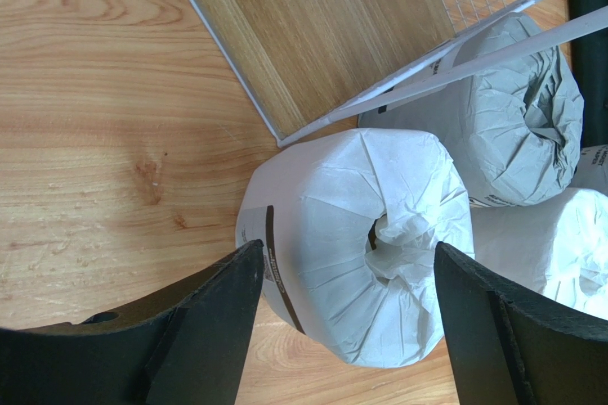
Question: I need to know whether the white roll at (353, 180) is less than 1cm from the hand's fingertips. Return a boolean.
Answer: False

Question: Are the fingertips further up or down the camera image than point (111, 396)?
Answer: Up

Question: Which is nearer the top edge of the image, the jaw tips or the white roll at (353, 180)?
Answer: The white roll at (353, 180)

